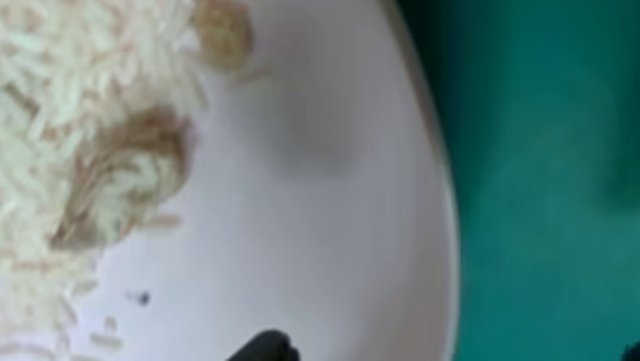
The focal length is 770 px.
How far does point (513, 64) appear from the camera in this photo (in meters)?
0.095

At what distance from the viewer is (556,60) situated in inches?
3.68

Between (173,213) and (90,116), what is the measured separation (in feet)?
0.061

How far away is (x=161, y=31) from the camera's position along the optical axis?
0.346ft

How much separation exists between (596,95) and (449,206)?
2.5 cm

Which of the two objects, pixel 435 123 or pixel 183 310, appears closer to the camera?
pixel 435 123

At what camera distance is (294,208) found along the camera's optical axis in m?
0.114

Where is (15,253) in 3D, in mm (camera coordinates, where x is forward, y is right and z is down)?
(139, -49, 11)

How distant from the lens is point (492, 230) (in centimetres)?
11.2

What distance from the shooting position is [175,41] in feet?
0.347

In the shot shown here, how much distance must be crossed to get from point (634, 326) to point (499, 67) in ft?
0.165

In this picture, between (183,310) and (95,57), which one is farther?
(183,310)

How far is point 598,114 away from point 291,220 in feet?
0.153

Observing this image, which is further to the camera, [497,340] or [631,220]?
[497,340]

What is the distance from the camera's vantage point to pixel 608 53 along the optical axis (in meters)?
0.091

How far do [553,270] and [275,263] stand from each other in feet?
0.139

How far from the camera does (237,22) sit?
101 mm

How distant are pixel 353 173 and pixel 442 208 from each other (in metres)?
0.013

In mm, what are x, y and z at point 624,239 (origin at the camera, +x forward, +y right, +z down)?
(107, 44, 9)

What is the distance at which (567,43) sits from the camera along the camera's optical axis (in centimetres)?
9.2

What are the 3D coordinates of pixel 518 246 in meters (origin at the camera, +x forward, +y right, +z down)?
(0.112, 0.030, 0.010)
